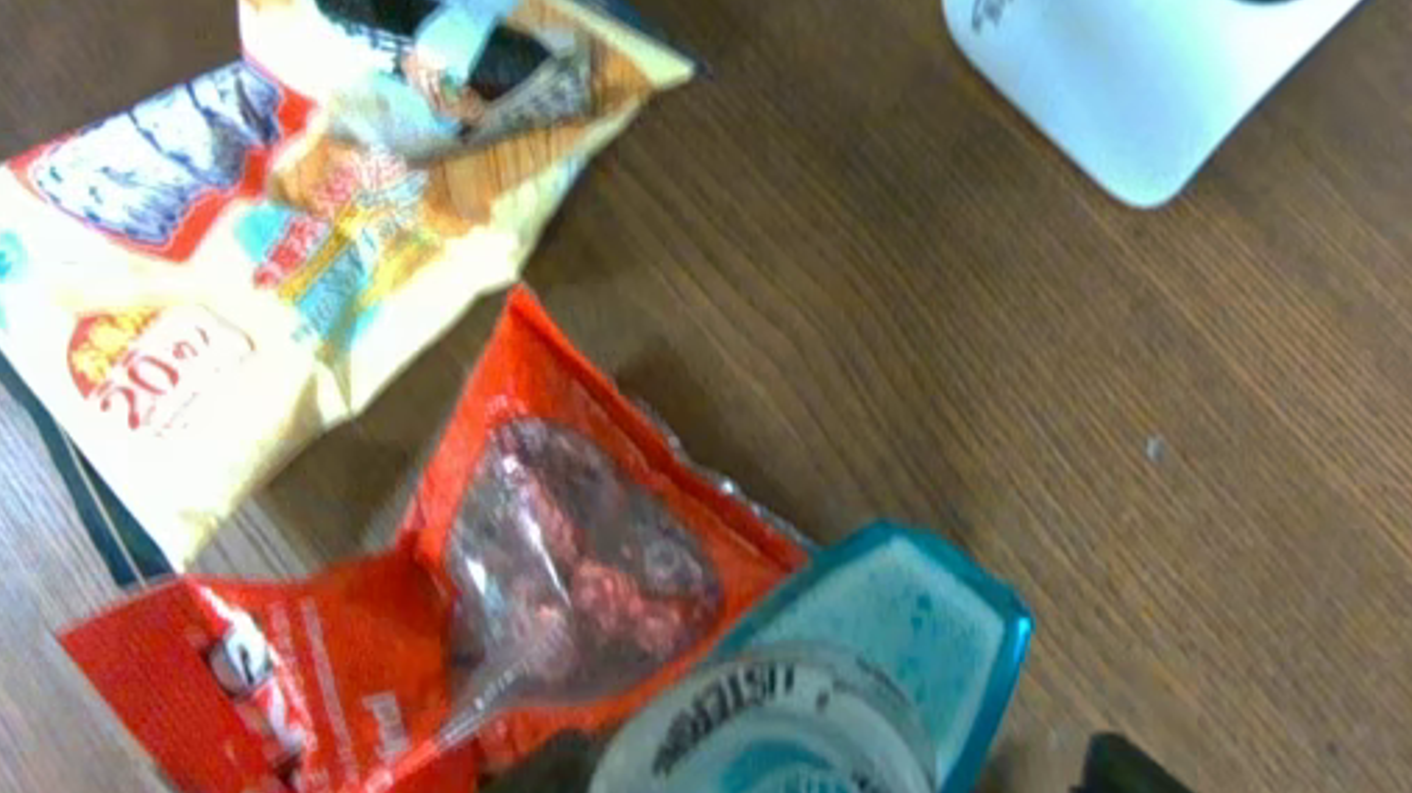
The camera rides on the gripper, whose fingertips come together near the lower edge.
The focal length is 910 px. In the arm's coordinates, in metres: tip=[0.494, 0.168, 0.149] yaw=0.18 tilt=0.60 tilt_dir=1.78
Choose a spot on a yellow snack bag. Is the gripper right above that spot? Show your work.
Yellow snack bag: pixel (218, 257)
Spot straight below the gripper: (846, 670)
Offset right in the image ≈ -0.160 m
Offset up in the image ≈ 0.103 m
Image right, in the arm's axes = (cos(yaw), sin(yaw)) = (cos(0.18), sin(0.18)) = (0.984, 0.179)
Image up, in the arm's axes = (-sin(yaw), cos(yaw)) = (-0.179, 0.984)
Move = offset right × image right + offset up × image up = -0.160 × (0.984, 0.179) + 0.103 × (-0.179, 0.984) = (-0.176, 0.073) m
New position = tip + move = (0.494, 0.168) + (-0.176, 0.073) = (0.318, 0.241) m
Distance to move = √((-0.176)² + 0.073²) = 0.191 m
Lined up (within 0.02 m)? 0.191 ≥ 0.02, so no
